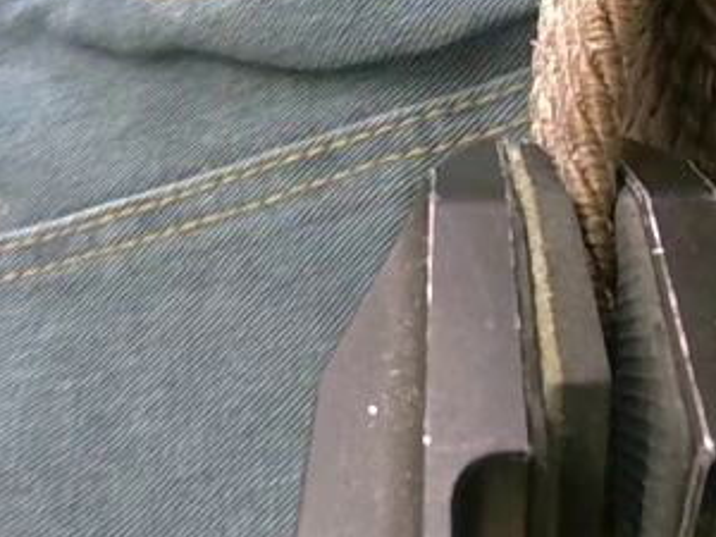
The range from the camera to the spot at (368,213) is 0.159 m.
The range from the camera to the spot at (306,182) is 0.166 m.
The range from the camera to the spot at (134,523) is 0.171 m.
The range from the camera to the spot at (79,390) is 0.181 m.
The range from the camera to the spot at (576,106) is 0.078 m.
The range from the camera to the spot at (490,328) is 0.065 m.
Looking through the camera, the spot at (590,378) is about 0.063 m away.
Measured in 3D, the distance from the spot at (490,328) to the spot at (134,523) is 0.122 m.
